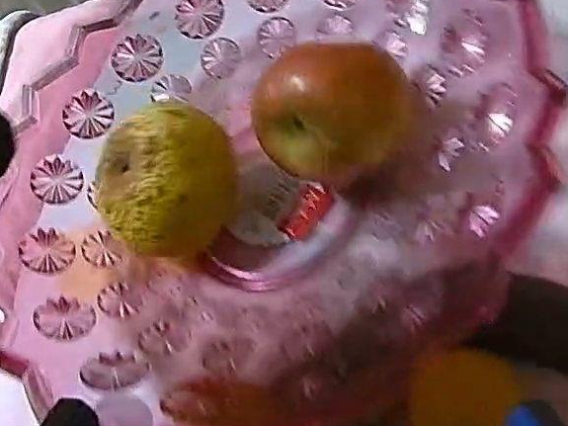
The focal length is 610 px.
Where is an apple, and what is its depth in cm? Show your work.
Location: (329, 107)
Endpoints: (268, 155), (395, 63)
Span in the image = sqrt((395 - 268)^2 + (155 - 63)^2) = 157 px
Physical span: about 6.9 cm
Distance from the camera = focal length * physical span / span in the image = 610 * 6.9 / 157 = 26.8 cm
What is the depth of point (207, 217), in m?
0.272
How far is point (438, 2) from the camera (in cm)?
25.8
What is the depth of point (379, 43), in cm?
28.9
